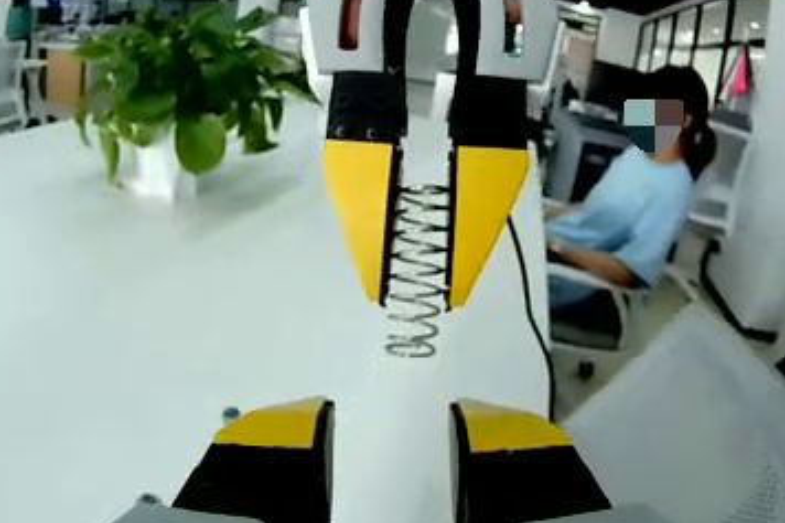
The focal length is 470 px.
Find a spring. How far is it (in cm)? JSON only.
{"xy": [422, 206], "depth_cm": 14.1}
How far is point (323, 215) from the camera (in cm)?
70.5
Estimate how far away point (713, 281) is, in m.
2.383
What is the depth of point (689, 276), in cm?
257.4
